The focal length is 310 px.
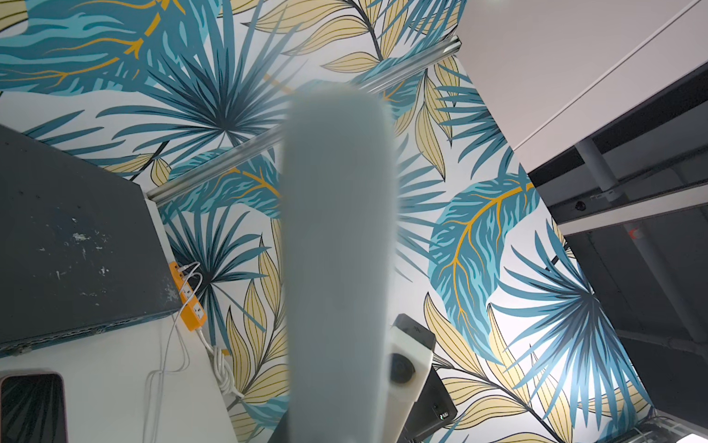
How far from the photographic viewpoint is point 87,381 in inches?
15.64

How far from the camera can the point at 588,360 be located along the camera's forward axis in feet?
2.61

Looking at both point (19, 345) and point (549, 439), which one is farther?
point (549, 439)

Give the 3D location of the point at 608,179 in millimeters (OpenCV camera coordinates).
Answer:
(1586, -241, 2131)

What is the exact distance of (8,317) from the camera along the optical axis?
297mm

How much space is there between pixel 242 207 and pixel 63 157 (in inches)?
16.41

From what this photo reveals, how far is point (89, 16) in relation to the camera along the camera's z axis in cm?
39.6

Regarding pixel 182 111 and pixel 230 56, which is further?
pixel 182 111

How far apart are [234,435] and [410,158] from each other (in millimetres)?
794

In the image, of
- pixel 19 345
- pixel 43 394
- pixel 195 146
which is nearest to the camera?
pixel 19 345

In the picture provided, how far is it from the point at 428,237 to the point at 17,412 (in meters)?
0.79

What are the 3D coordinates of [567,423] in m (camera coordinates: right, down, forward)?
(0.504, 0.452, 0.777)

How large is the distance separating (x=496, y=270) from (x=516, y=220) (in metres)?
0.13

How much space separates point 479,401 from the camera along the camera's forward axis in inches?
30.66

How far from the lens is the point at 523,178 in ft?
2.84

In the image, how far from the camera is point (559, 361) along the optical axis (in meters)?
0.80

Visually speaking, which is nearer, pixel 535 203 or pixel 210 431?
pixel 210 431

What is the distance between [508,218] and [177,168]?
87.8 centimetres

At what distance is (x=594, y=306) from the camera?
32.04 inches

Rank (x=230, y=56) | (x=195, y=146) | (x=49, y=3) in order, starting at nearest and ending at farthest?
(x=49, y=3) < (x=230, y=56) < (x=195, y=146)

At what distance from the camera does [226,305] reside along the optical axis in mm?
807

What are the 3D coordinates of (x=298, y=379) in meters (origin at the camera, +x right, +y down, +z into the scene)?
(-0.011, 0.030, 0.060)

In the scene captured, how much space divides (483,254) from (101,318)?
81.5 centimetres
